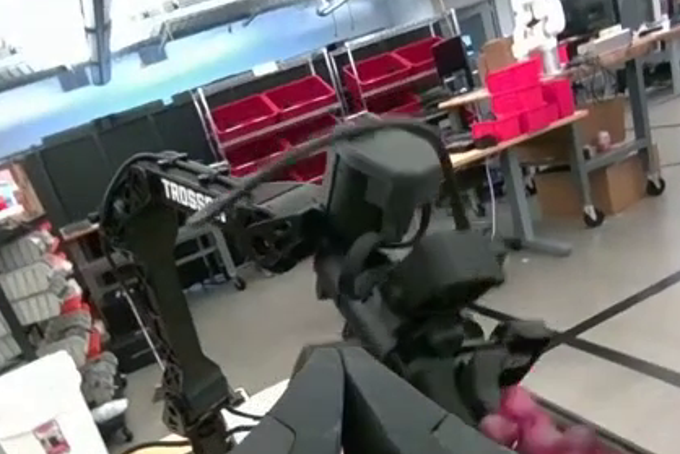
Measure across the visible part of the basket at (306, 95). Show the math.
Actual span ≈ 50.1 cm
Edge pixels: (276, 105), (330, 87)
Apparent span = √((330 - 276)² + (105 - 87)²) = 57 px
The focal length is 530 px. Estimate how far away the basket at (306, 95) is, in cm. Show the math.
Depth = focal length · actual span / apparent span = 530 · 50.1 / 57 = 465.8 cm
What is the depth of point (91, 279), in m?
4.12
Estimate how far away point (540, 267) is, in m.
3.00
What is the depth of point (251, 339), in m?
3.47
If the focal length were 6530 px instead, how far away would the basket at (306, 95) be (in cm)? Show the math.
Depth = focal length · actual span / apparent span = 6530 · 50.1 / 57 = 5739.5 cm
